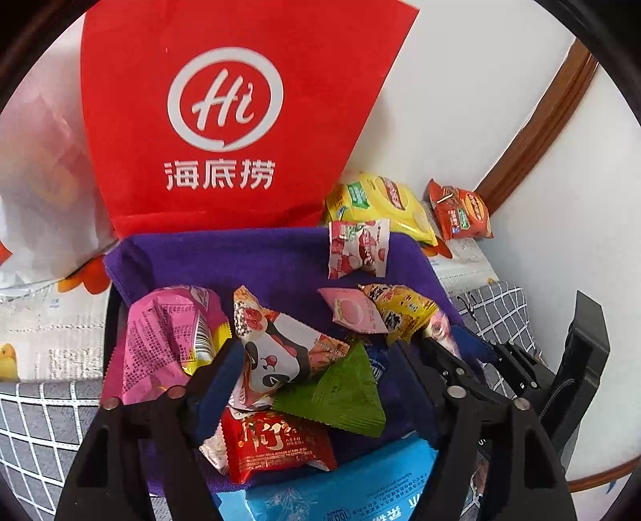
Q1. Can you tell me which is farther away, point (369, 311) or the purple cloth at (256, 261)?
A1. I think the purple cloth at (256, 261).

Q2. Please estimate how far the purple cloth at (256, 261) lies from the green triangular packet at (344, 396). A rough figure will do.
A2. I get 0.16 m.

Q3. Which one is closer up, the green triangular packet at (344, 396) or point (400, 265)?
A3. That would be the green triangular packet at (344, 396).

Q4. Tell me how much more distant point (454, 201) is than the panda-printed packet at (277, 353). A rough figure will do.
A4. It's 0.26 m deeper.

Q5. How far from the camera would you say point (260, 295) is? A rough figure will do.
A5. Depth: 0.23 m.

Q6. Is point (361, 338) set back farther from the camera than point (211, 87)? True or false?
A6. True.

